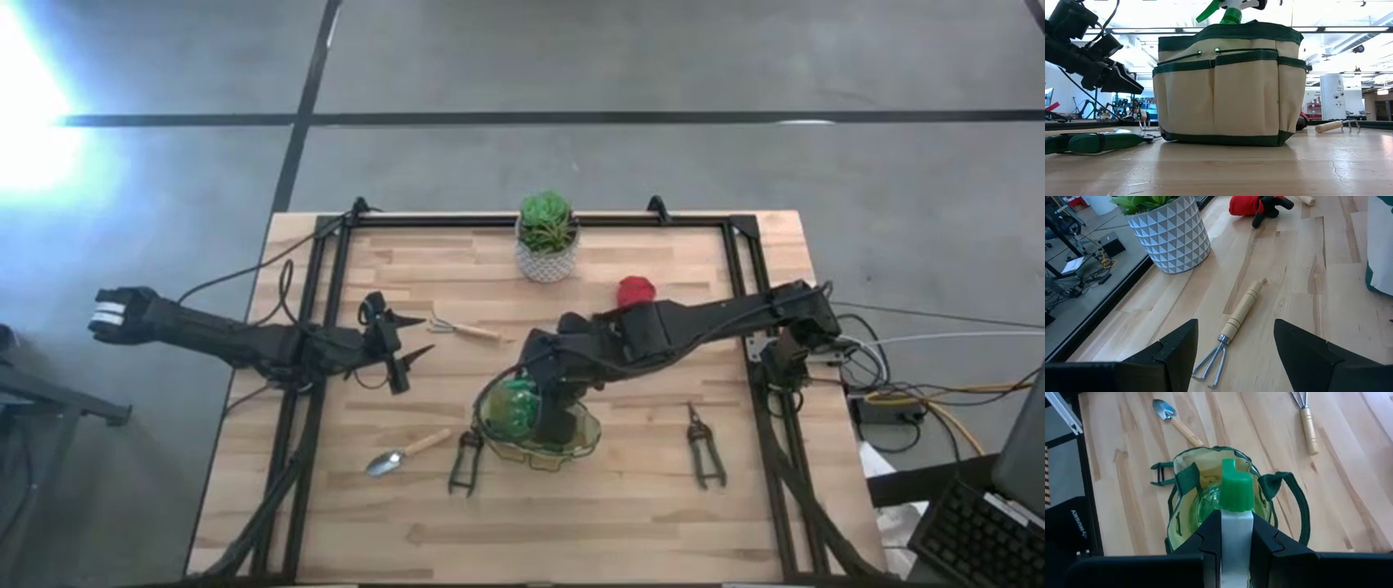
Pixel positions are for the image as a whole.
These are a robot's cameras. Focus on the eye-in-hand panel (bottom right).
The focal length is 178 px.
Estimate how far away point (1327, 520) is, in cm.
30.8
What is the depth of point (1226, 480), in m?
0.083
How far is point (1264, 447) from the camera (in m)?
0.346
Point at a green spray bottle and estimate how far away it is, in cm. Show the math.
Location: (1237, 493)
Opposite edges: (1221, 523), (1252, 523)
Span in pixels = 1252 − 1221 = 31 px
Real span ≈ 1.4 cm
Depth = focal length × real span / span in pixels = 178 × 1.4 / 31 = 8.0 cm
